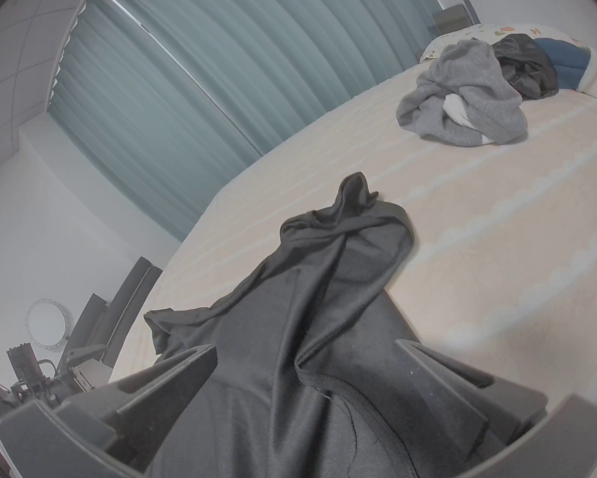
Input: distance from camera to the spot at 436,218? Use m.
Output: 0.156 m.
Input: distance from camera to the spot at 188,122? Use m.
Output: 1.286 m.
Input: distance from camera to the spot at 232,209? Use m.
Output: 0.650 m.
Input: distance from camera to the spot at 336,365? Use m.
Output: 0.125 m.
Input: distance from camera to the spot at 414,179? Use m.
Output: 0.206 m.
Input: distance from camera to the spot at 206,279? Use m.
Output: 0.385 m.
